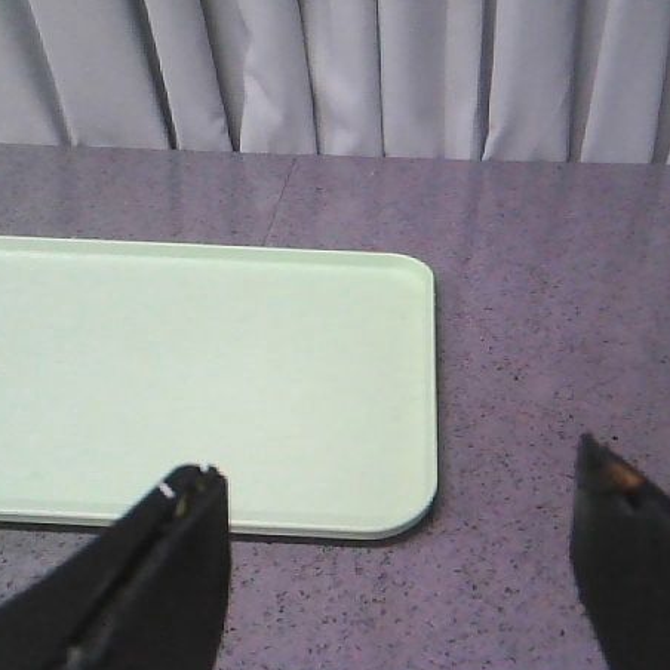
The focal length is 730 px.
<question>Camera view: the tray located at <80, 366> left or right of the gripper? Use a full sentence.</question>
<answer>In this image, the tray located at <80, 366> sits on the gripper's left.</answer>
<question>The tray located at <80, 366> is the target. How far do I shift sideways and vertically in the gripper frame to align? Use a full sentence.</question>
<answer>To line the gripper up with the tray located at <80, 366> in its own frame, it should move 0.187 metres left and 0.116 metres down.</answer>
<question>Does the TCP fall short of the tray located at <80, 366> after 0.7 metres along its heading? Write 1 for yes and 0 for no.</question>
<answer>0</answer>
